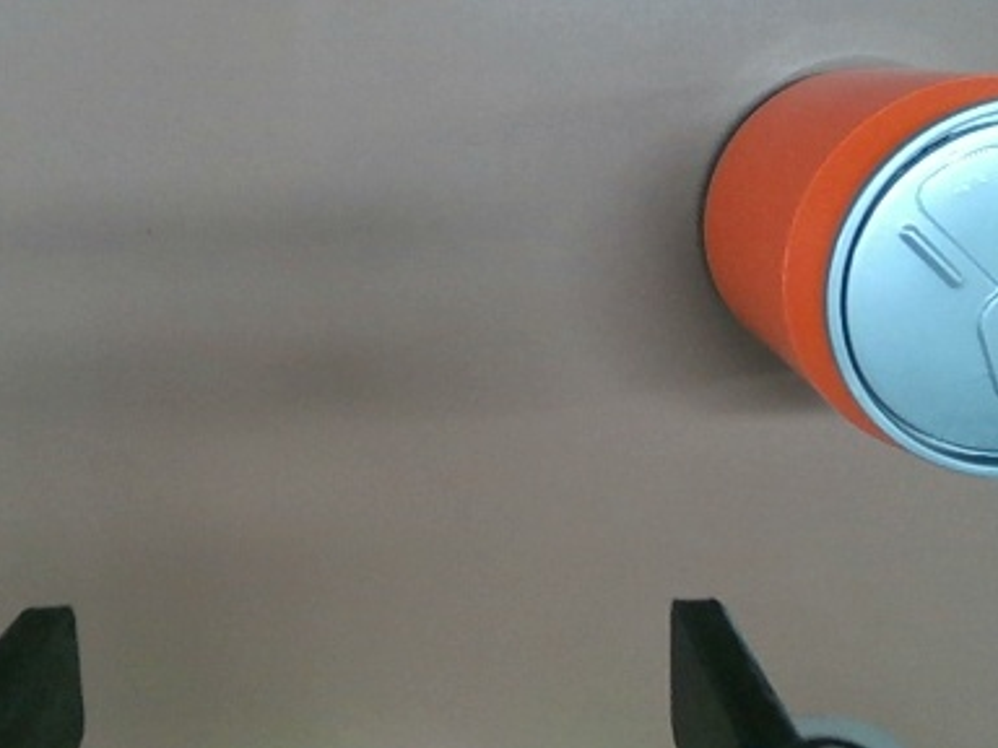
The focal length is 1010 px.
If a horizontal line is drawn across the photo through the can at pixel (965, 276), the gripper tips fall below it.
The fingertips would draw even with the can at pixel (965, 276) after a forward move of 26.0 cm.
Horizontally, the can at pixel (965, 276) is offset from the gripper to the right.
